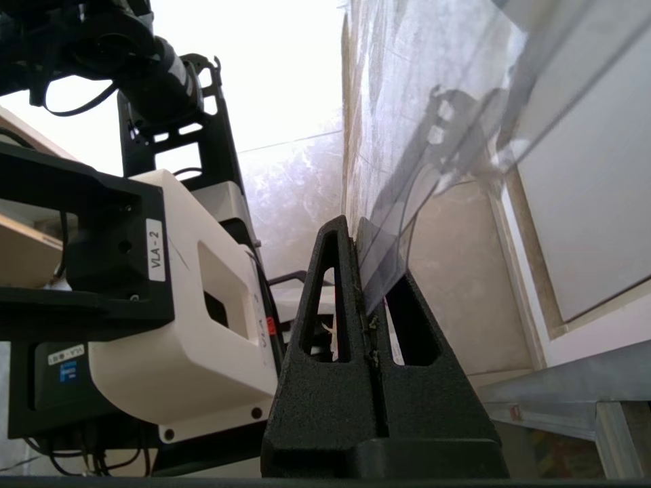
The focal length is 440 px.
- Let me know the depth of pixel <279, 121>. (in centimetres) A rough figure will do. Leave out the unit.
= 166
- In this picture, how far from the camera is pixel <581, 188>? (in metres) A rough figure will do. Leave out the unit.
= 0.82
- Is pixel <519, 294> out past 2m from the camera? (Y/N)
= N
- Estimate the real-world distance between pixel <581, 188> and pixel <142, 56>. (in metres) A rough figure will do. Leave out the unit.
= 0.77
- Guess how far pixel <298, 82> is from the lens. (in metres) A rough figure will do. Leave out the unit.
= 1.70
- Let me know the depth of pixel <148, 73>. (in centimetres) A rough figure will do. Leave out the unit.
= 52
